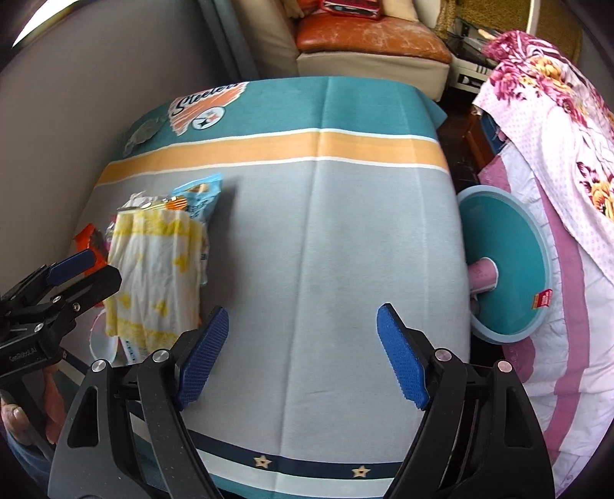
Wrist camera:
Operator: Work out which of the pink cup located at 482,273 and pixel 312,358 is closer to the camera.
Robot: pixel 312,358
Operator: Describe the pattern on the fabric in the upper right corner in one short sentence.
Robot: It has a floral pattern in pink, yellow and dark red.
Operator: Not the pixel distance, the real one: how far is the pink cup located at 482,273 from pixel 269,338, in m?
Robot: 0.417 m
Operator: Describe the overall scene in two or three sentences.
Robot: A surface covered with a grey, teal and orange striped cloth fills the middle of the view, with a yellow and white cloth and some packets on its left side. A round teal container and pink and white bedding are on the right, and a seat with an orange-brown cushion is at the top. Black gripper parts with blue pads reach in from the left and bottom edges.
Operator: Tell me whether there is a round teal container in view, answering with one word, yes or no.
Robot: Yes
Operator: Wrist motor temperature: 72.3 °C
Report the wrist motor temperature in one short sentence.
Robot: The wrist motor temperature is 72.3 °C.
